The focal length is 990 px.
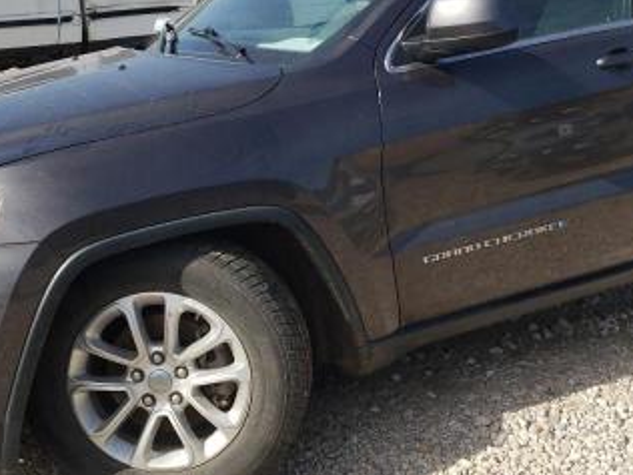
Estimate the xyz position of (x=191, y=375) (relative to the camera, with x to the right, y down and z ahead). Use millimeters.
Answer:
(-359, 398, 2876)

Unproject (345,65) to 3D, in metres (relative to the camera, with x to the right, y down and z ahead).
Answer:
(0.09, -0.52, 2.98)

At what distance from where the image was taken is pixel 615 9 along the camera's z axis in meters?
3.43

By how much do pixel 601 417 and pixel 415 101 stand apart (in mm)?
1306

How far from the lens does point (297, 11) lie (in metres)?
3.48

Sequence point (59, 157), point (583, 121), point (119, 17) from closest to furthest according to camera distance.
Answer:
point (59, 157) → point (583, 121) → point (119, 17)

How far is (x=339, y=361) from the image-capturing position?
10.4 feet

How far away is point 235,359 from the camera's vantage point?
288cm

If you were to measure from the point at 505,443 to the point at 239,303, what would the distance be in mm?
1087

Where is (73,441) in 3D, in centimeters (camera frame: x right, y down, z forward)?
(-70, 59, 290)

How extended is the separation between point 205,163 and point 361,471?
3.74 ft

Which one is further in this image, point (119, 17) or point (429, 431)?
point (119, 17)

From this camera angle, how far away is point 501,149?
313cm

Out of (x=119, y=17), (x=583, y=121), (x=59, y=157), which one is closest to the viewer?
(x=59, y=157)

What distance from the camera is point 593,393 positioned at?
3546 millimetres

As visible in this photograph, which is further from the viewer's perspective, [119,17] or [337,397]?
[119,17]

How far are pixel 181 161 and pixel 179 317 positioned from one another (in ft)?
1.49

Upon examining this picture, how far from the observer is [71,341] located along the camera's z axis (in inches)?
110

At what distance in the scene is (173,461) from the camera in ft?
9.63

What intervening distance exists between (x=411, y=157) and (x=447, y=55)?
346 mm

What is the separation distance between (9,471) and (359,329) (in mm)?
1075

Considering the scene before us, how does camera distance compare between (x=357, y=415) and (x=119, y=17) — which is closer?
(x=357, y=415)

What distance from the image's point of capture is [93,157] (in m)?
2.68
